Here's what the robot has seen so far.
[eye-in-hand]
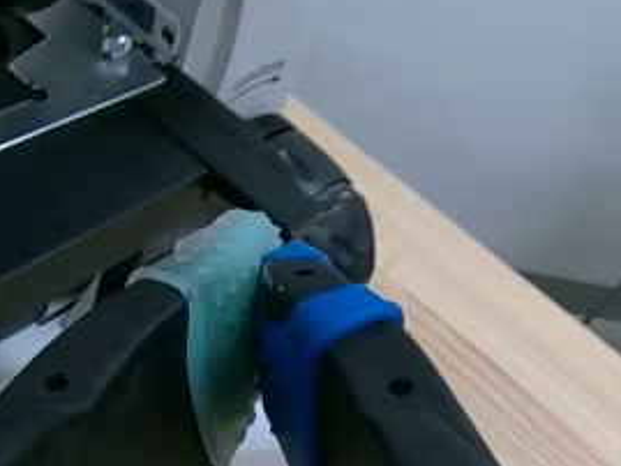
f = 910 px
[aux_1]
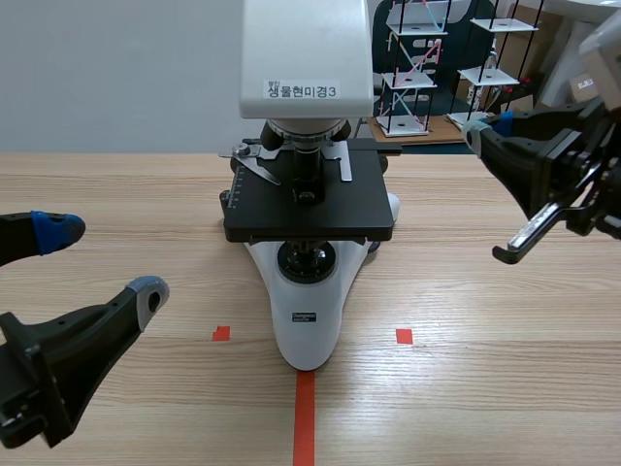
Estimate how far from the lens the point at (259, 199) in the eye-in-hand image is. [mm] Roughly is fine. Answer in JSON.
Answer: {"result_mm": 220}
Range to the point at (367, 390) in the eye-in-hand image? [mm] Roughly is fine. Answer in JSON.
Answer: {"result_mm": 91}
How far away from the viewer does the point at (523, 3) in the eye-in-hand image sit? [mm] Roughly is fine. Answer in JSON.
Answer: {"result_mm": 1207}
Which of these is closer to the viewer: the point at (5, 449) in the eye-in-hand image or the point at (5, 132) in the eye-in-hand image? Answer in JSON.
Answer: {"result": "point at (5, 449) in the eye-in-hand image"}
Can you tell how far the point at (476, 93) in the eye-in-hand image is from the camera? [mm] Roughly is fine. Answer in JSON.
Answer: {"result_mm": 1311}
